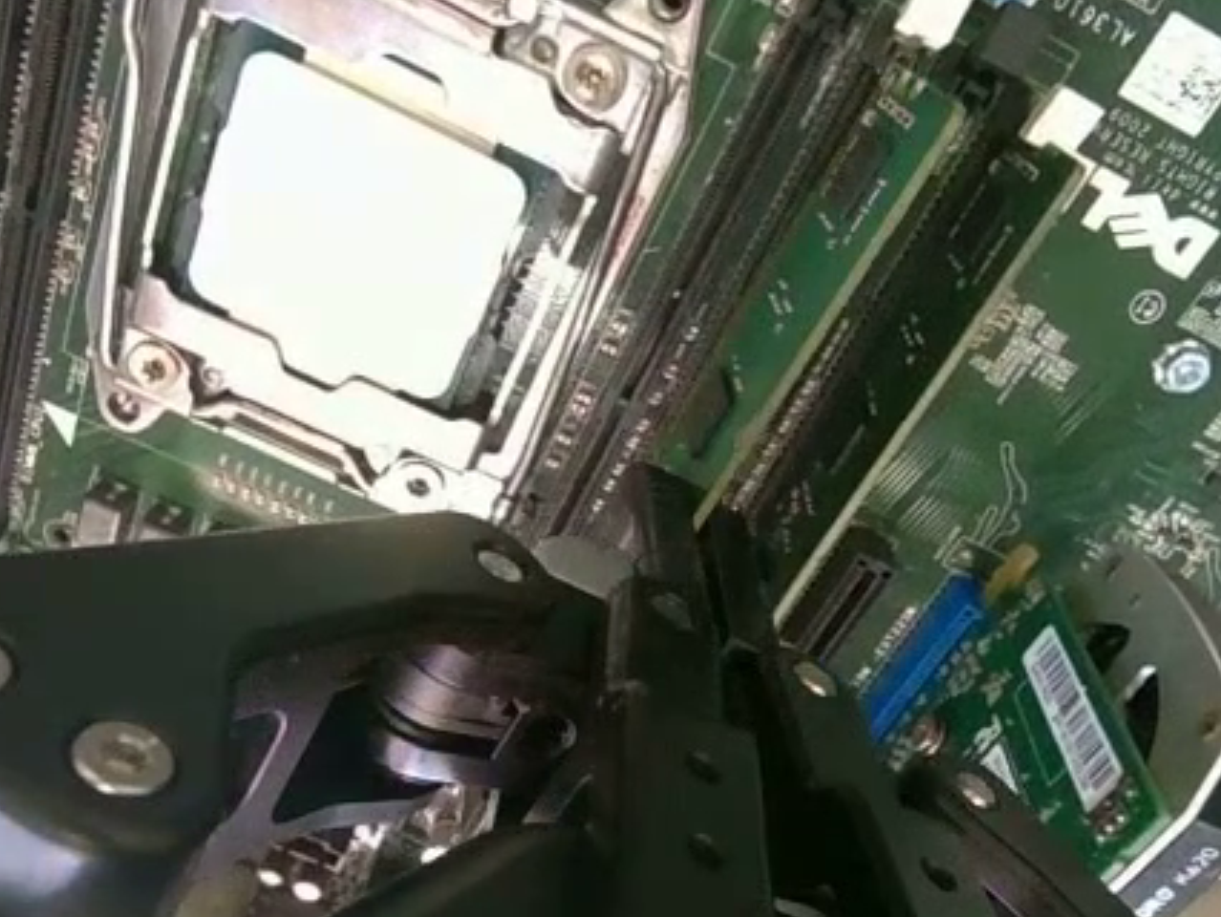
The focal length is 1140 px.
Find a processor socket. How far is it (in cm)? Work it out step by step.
Location: (396, 153)
Edge pixels: (117, 173), (633, 247)
Size in the image = sqrt((633 - 117)^2 + (247 - 173)^2) = 521 px
True size ≈ 7.8 cm
Depth = focal length * true size / size in the image = 1140 * 7.8 / 521 = 17.1 cm
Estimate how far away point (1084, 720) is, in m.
0.149
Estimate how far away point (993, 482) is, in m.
0.185
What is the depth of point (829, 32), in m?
0.151
